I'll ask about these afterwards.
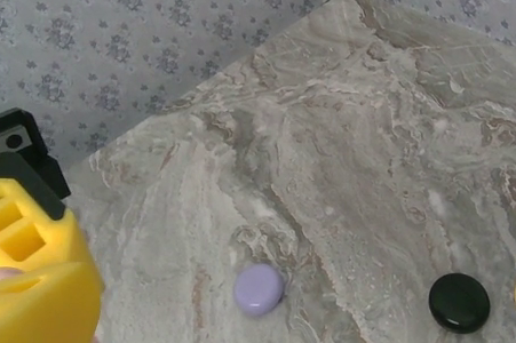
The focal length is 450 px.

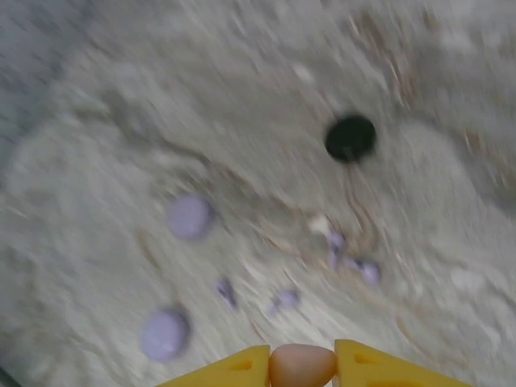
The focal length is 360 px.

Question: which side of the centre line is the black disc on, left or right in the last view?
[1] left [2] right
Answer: 2

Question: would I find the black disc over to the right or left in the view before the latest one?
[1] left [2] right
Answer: 2

